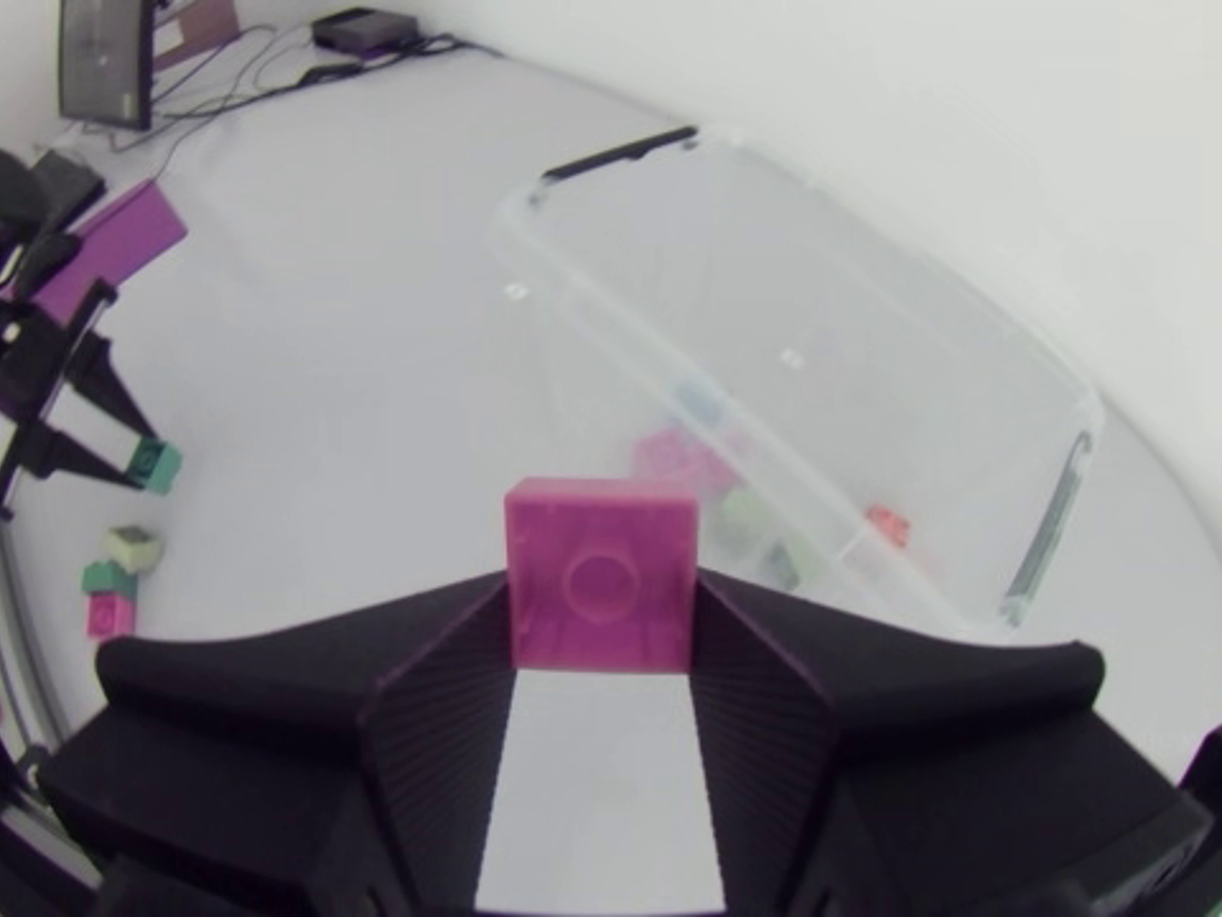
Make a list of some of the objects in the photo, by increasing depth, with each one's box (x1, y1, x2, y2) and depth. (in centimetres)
- light green block: [718, 487, 776, 548], 24.5 cm
- clear plastic bin: [494, 135, 1102, 642], 36.1 cm

